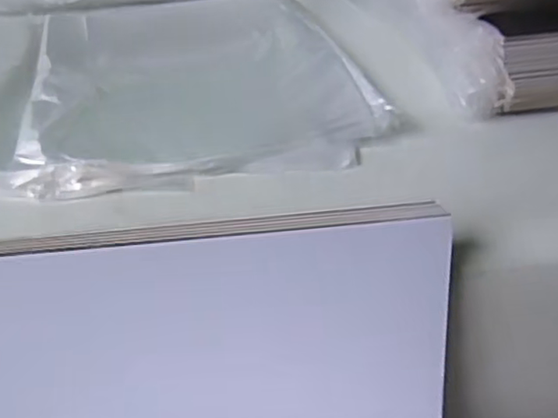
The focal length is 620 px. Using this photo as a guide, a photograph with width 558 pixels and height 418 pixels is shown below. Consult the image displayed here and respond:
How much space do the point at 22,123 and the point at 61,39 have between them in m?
0.159

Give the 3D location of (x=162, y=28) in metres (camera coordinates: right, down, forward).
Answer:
(-0.121, -0.186, 0.610)

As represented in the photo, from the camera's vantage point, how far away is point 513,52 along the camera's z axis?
1.673 feet

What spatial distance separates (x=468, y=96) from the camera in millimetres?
477

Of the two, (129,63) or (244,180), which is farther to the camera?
(129,63)

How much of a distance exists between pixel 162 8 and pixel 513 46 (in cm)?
35.7

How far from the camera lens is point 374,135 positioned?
0.462 meters

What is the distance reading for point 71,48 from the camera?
55.6 cm

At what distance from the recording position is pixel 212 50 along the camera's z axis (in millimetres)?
570

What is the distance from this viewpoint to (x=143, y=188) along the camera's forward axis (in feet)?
1.335

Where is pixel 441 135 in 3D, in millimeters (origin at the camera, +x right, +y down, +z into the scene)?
(117, -56, 474)

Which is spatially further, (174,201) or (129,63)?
(129,63)

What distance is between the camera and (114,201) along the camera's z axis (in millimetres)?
398

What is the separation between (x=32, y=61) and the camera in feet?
1.753

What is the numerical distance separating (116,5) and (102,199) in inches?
13.78

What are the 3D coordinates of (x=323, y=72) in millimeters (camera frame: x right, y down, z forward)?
(35, -117, 527)

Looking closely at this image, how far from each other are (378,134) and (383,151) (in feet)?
0.047

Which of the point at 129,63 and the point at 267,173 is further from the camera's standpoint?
the point at 129,63

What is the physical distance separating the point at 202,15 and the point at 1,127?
277 millimetres

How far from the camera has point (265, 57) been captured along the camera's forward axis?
554 millimetres

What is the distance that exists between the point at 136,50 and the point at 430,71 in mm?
264
